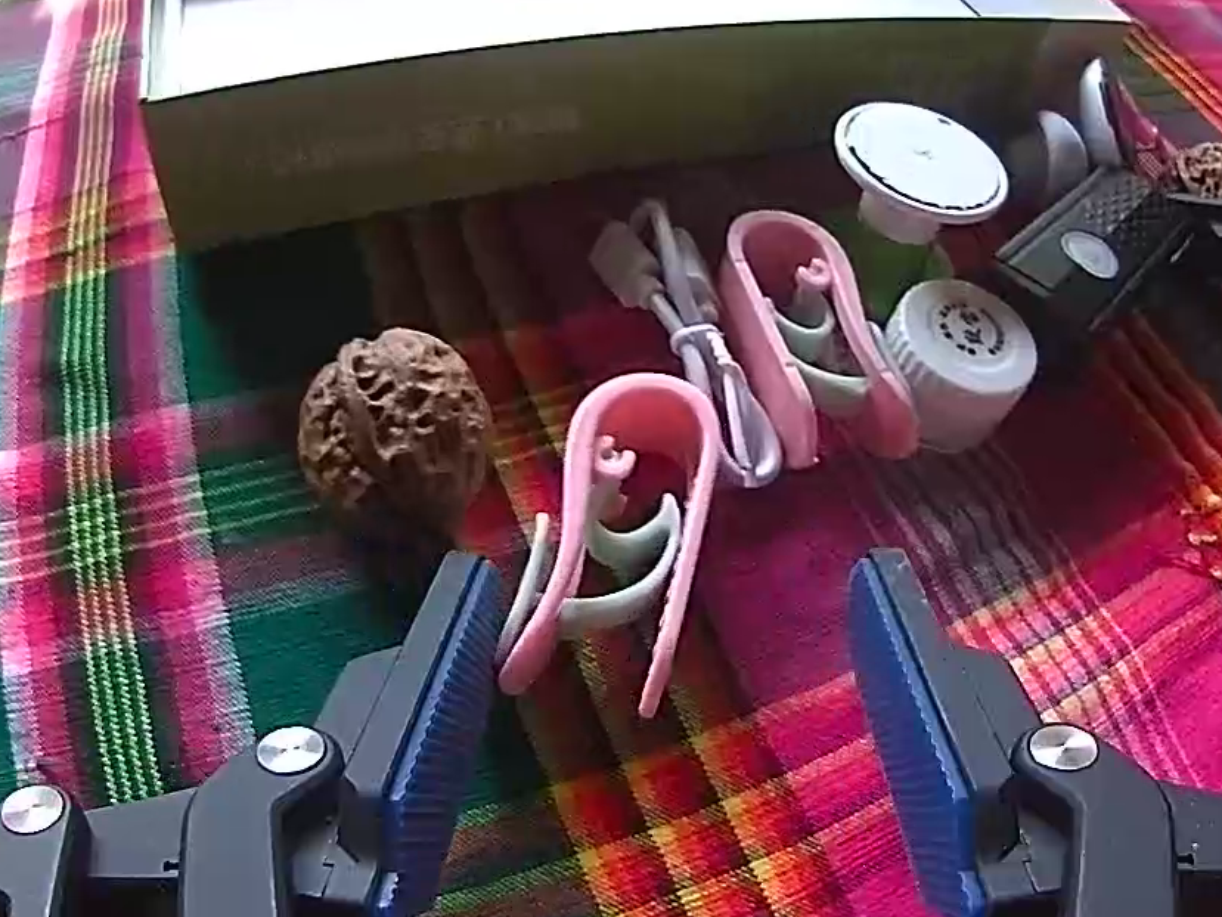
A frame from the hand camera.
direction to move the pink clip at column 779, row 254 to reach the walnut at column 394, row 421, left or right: left
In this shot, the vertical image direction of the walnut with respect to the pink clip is down.
